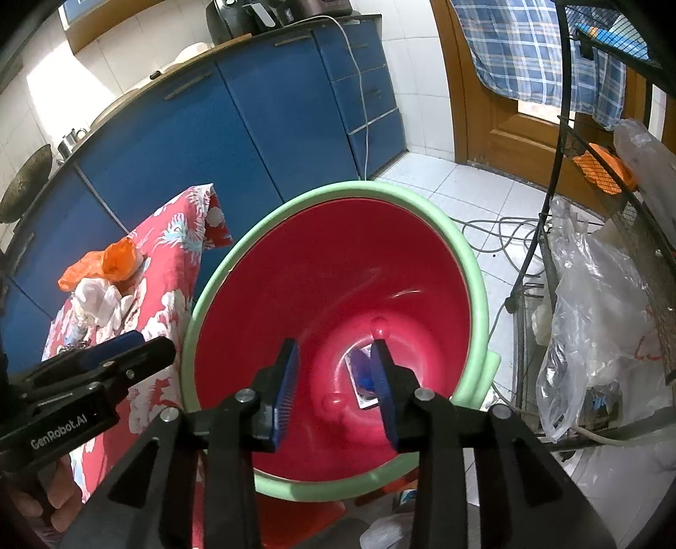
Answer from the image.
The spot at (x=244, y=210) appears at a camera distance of 795 mm.
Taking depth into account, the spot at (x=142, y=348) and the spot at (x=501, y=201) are 1155 mm apart.
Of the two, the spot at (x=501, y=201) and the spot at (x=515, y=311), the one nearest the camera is the spot at (x=515, y=311).
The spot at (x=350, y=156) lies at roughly 1017 mm from the camera.
